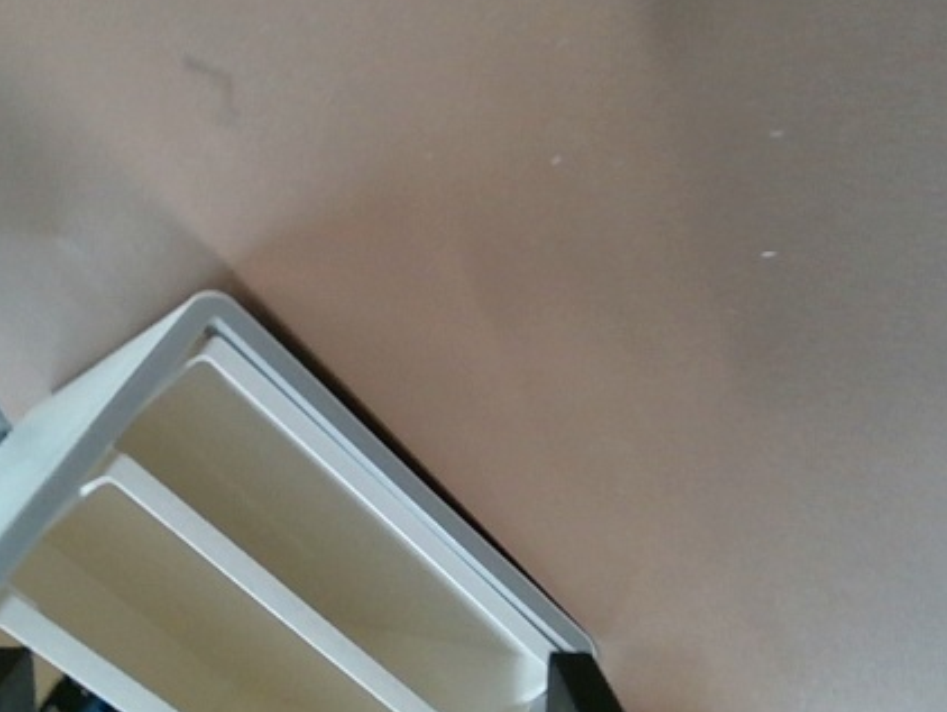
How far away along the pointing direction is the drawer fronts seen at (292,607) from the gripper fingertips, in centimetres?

20.6

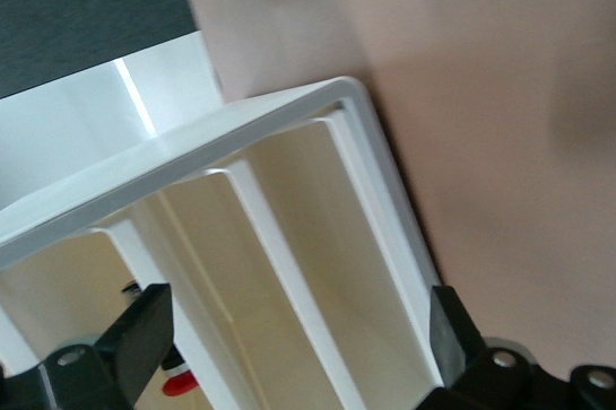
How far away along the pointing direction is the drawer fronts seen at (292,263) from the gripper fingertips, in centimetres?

8.9

